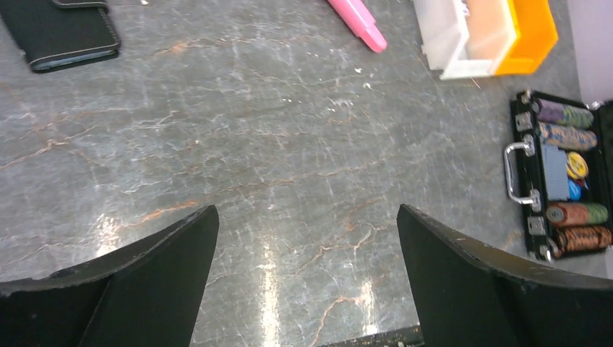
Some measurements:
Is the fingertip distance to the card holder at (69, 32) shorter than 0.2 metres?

nope

